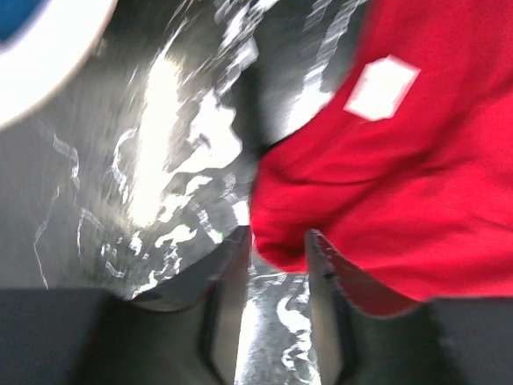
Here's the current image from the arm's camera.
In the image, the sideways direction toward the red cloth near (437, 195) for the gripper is right.
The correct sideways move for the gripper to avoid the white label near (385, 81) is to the left.
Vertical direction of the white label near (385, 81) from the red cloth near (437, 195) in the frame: up
